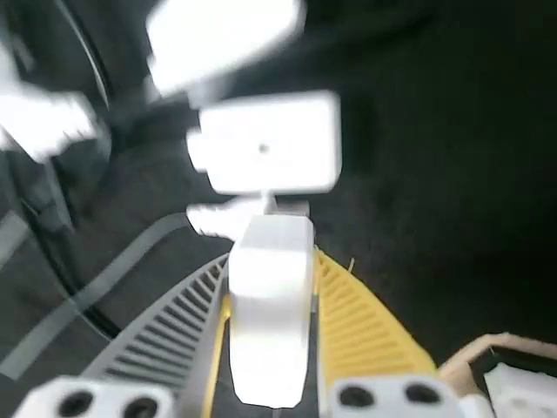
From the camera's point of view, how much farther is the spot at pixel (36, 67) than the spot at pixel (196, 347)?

86 mm, approximately.

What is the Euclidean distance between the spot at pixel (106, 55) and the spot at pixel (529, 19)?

Roughly 161 mm.

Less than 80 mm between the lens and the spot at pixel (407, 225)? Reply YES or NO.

NO

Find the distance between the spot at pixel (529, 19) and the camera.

About 136 mm from the camera.

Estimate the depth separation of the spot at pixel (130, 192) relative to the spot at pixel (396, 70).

Estimated 35 mm.

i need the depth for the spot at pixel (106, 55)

167 mm from the camera.

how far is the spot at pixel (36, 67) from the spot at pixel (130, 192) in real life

Somewhere around 68 mm.

